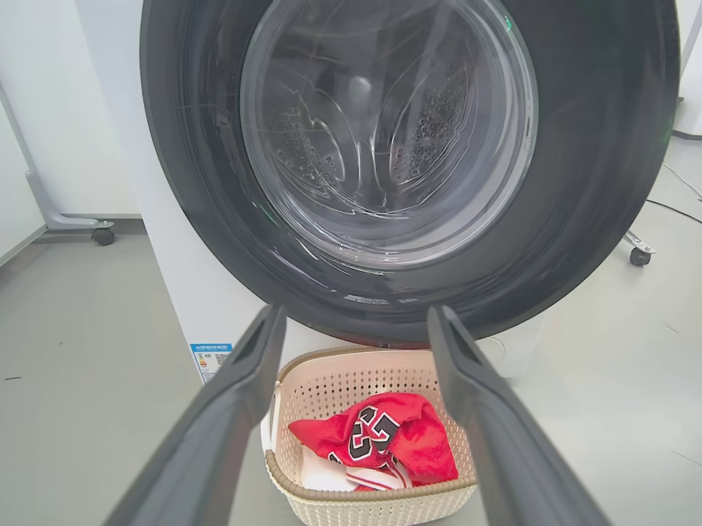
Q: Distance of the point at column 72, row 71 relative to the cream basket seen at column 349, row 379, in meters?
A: 1.013
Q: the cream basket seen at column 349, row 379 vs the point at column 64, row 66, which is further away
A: point at column 64, row 66
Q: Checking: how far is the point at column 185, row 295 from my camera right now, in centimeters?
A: 52.1
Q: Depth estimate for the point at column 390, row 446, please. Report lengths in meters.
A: 0.425
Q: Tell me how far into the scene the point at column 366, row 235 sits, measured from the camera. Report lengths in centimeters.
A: 49.3
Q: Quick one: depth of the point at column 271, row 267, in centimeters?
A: 46.0
